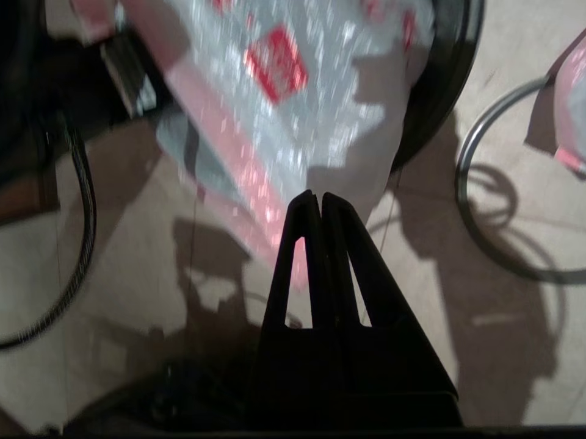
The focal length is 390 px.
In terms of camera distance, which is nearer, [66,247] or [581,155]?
[581,155]

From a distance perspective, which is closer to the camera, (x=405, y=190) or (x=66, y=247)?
(x=405, y=190)

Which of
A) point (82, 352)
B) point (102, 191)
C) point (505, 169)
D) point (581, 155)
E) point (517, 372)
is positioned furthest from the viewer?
point (82, 352)

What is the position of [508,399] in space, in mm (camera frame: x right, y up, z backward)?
(313, -263, -568)

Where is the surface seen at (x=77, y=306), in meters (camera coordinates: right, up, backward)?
(-0.451, -0.182, -0.817)

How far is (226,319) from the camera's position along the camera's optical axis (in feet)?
2.29

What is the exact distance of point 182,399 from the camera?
1.614ft

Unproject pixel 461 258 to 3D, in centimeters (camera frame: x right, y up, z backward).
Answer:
(22.8, -5.3, -53.4)

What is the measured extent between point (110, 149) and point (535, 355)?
2.399 feet

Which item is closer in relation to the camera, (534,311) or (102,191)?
(534,311)

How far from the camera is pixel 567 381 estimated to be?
534mm

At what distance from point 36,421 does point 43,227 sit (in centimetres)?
55.6

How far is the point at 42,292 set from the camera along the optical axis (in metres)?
0.84

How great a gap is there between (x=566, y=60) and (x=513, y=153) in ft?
0.37

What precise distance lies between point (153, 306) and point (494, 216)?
602mm

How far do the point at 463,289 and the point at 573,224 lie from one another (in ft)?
0.51

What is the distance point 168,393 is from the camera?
1.610 feet

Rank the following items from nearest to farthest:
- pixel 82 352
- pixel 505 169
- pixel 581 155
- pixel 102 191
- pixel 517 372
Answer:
pixel 581 155
pixel 505 169
pixel 517 372
pixel 102 191
pixel 82 352

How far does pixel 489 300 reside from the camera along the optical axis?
53.8 centimetres

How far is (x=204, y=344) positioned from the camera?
729mm

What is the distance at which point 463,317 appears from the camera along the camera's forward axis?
21.95 inches

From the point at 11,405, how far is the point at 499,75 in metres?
1.29

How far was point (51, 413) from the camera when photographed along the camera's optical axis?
950 mm
